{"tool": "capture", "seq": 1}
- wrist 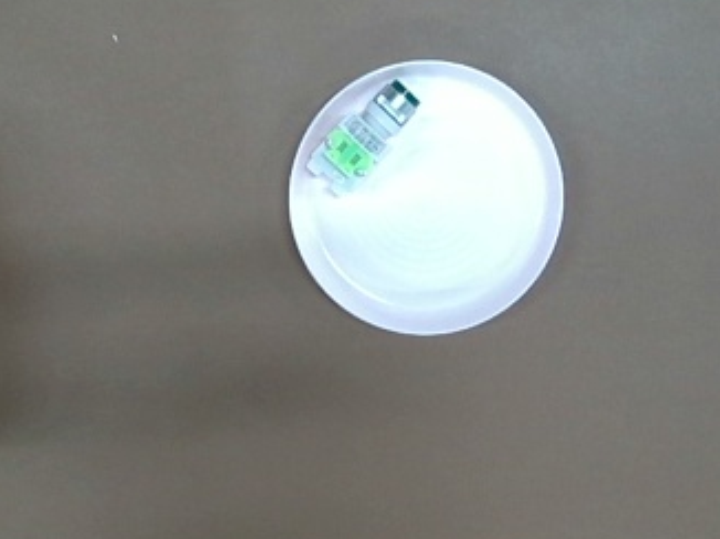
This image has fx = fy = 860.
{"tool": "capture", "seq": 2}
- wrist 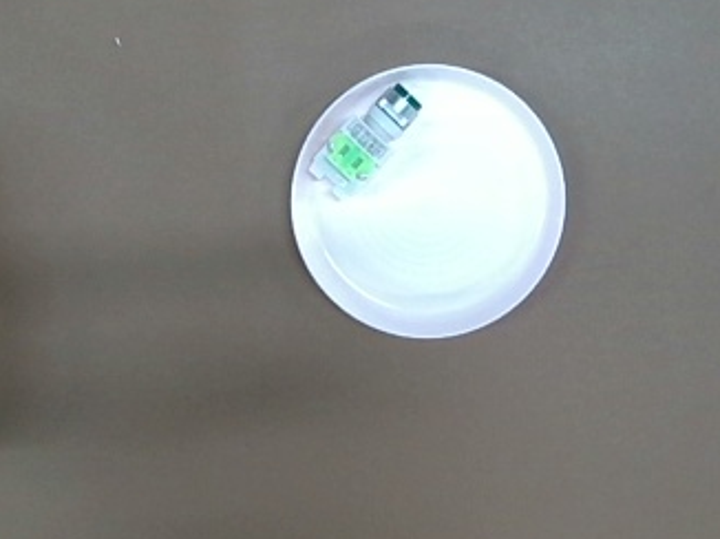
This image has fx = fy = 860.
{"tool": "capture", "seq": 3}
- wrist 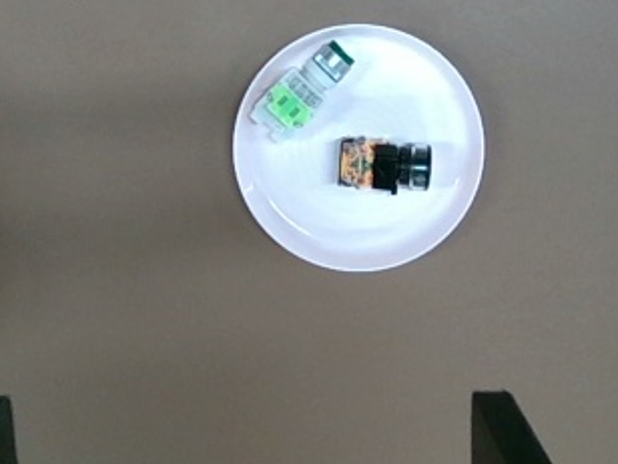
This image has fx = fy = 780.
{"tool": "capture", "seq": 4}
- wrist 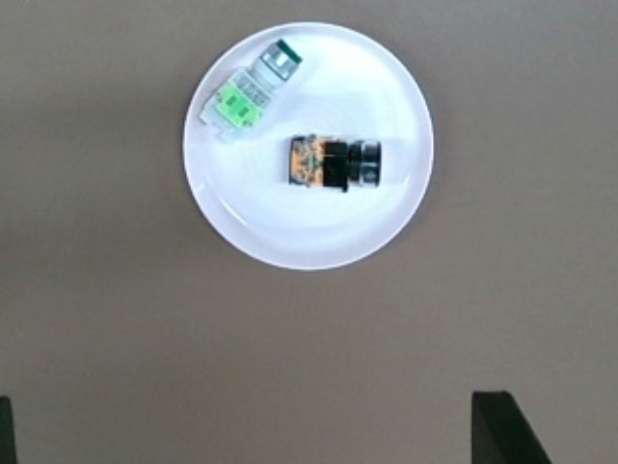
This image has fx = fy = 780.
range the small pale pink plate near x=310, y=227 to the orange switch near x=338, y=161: 63 millimetres.
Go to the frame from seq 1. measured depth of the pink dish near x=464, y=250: 595 millimetres.
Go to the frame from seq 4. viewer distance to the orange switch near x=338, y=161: 568 millimetres.
